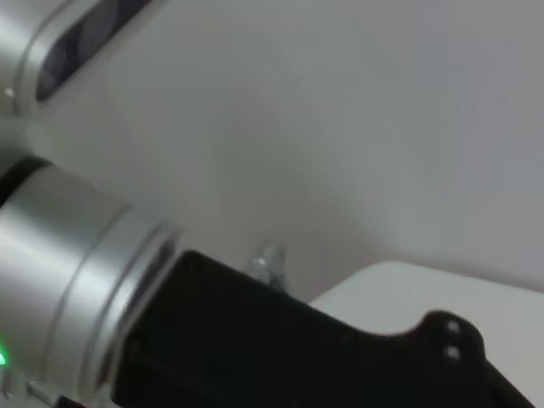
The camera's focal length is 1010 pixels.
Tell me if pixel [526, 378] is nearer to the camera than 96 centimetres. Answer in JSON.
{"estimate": true}

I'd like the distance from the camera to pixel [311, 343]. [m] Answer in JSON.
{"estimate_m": 0.307}

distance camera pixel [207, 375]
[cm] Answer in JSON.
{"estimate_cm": 29.5}

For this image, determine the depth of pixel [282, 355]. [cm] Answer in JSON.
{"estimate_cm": 30.3}

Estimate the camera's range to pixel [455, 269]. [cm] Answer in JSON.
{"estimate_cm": 76.8}

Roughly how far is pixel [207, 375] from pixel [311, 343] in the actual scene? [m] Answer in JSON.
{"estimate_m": 0.034}

